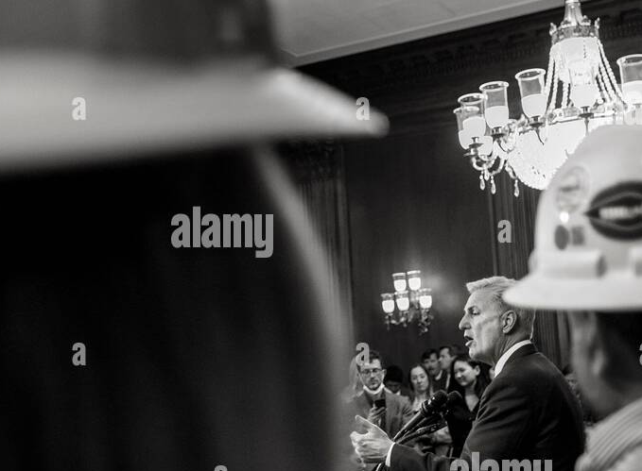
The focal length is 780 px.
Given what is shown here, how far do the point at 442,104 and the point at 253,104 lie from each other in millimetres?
5464

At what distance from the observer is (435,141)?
5943mm

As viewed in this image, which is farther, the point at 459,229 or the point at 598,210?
the point at 459,229

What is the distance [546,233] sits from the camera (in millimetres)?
965

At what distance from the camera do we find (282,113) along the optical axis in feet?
1.88

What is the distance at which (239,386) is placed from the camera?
0.60 metres

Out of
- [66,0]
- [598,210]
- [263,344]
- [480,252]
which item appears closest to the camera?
[66,0]

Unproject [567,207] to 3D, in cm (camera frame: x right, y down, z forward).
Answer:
(28, -3, 93)

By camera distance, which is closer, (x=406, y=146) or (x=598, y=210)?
(x=598, y=210)

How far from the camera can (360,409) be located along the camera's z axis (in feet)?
15.1

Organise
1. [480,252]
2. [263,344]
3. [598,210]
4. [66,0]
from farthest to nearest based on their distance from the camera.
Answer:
[480,252] → [598,210] → [263,344] → [66,0]

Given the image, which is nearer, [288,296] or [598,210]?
[288,296]

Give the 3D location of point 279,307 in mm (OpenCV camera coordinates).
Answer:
(-33, 56, 604)

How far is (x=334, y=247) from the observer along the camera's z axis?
616cm

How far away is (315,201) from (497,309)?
13.9ft

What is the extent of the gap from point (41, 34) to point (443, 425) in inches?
113

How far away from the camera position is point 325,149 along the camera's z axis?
6.29 m

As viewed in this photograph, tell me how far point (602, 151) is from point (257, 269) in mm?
487

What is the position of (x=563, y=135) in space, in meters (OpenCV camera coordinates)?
(0.89, -0.37, 3.06)

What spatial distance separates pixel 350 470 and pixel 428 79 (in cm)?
399

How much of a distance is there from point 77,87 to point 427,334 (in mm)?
5383

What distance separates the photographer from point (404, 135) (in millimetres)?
6044

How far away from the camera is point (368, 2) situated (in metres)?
4.97
